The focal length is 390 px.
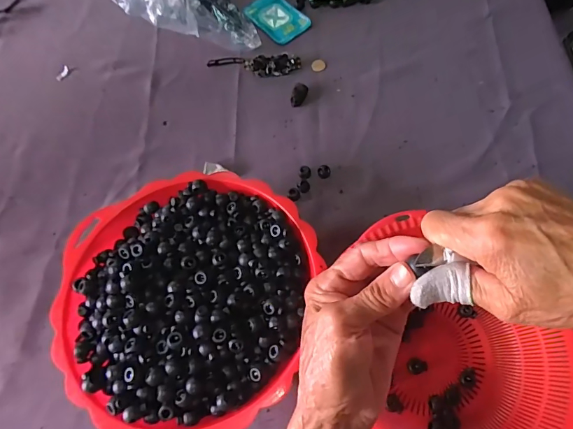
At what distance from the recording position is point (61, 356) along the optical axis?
1.227 feet

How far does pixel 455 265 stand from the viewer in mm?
205

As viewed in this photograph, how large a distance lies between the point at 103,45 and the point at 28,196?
0.248 meters

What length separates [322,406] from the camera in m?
0.220

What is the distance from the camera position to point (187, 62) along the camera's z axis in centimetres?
58.3

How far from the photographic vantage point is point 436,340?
1.269ft

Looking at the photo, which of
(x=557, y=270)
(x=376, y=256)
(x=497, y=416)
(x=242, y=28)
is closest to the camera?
(x=557, y=270)

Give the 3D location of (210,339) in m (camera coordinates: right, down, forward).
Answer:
(-0.064, 0.110, 0.353)

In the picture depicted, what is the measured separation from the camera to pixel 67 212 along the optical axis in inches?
20.40

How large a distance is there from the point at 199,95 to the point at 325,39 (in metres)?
0.199

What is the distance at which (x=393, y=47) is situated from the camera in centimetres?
54.8

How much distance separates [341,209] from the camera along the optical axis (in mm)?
466

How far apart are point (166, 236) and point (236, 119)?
21.1 cm

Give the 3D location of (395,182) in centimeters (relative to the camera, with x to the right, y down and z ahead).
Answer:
(13.7, -4.0, 47.4)

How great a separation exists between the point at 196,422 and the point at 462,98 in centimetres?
48.4

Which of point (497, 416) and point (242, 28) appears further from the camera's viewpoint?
point (242, 28)

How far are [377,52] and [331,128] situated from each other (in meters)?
0.142

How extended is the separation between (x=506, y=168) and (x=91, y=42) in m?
0.619

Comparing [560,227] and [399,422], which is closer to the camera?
[560,227]

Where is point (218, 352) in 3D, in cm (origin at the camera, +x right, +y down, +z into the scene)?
(-5.8, 12.2, 35.6)

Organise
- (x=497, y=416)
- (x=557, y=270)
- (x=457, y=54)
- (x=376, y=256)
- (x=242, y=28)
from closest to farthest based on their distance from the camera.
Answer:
1. (x=557, y=270)
2. (x=376, y=256)
3. (x=497, y=416)
4. (x=457, y=54)
5. (x=242, y=28)

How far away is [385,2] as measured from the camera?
586mm

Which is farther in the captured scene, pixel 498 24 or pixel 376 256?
pixel 498 24
